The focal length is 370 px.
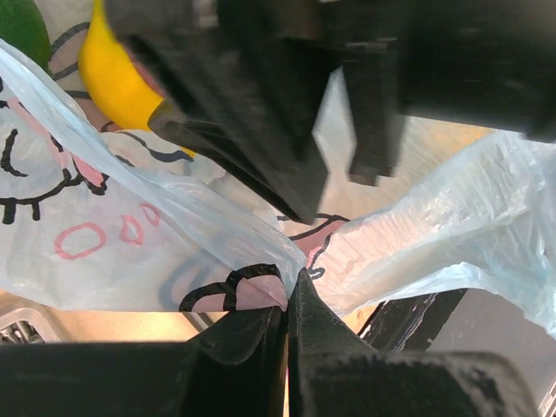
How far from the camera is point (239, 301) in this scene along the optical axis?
0.323 ft

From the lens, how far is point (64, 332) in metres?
0.28

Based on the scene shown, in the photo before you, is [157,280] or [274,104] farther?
[157,280]

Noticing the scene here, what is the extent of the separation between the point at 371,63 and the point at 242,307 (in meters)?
0.07

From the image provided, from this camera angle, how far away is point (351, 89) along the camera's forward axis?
7.3cm

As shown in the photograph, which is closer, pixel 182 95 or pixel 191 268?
pixel 182 95

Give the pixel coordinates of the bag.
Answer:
[502,209]

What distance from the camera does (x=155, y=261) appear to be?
10.3 centimetres

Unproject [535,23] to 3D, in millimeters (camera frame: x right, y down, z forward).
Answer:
(45, -33, 61)

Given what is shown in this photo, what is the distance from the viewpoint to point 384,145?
0.09 m

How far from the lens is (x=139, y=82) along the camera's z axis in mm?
244

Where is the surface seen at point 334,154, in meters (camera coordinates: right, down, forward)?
(0.050, -0.048, 0.327)

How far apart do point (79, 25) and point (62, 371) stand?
0.893 feet

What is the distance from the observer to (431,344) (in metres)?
0.46

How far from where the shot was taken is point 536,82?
0.225 ft

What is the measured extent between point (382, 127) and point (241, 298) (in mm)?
56

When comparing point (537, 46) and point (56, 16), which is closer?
point (537, 46)

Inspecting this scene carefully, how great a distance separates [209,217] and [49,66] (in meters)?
0.21
